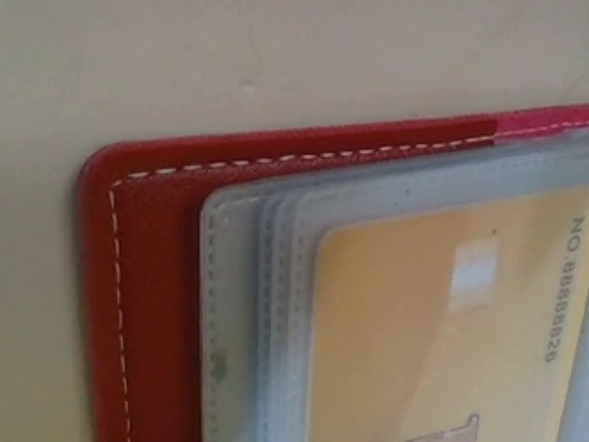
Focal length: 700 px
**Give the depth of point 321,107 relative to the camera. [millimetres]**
approximately 88 mm

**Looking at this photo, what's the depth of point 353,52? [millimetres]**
approximately 88 mm

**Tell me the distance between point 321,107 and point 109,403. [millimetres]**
approximately 44 mm

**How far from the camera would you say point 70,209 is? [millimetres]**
approximately 75 mm

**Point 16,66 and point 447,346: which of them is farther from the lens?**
point 447,346

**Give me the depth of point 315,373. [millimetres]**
approximately 90 mm

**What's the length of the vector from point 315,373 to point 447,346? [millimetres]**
approximately 23 mm

